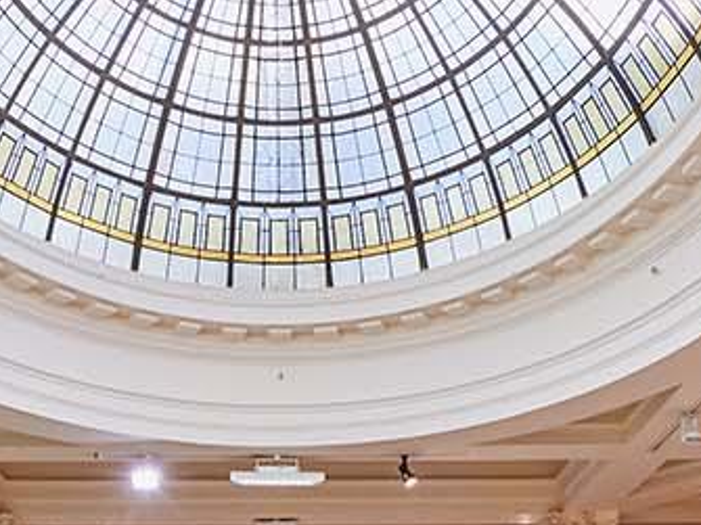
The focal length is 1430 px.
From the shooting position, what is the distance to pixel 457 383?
33.5ft

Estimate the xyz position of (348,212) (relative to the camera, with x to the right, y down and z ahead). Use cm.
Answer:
(-3, -37, 1132)

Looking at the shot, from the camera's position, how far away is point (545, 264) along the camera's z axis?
378 inches

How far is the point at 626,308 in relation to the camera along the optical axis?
30.2 ft

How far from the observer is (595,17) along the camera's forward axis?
1005 centimetres

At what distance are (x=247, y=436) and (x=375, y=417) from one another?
94 cm

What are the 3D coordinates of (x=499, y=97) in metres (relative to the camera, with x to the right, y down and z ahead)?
(1.10, -1.21, 10.85)

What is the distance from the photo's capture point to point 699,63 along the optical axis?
29.1 feet

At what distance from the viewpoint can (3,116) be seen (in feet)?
33.7

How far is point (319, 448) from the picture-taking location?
10.4 m

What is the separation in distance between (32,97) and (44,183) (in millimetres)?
627

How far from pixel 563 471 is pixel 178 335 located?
393 centimetres

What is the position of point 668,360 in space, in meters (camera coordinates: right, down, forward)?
(1.93, 0.62, 8.75)

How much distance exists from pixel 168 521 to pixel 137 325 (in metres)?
4.13

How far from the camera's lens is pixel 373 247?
11195 mm

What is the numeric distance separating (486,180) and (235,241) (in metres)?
1.99

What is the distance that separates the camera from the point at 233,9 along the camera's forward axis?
11.3 meters
